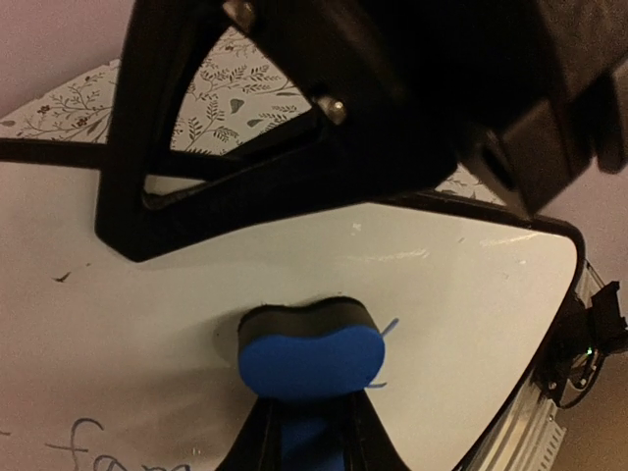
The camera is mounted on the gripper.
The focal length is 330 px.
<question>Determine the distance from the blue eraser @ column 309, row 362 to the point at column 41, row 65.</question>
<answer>50.7 centimeters</answer>
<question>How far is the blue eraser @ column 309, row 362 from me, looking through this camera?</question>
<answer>7.9 centimeters</answer>
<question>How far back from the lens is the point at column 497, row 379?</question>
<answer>12.8 centimeters</answer>
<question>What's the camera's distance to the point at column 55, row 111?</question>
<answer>33.5 centimeters</answer>
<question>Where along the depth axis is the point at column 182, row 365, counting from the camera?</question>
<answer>9.6 centimeters</answer>
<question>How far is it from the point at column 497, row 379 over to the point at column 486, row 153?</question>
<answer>13.4 centimeters</answer>
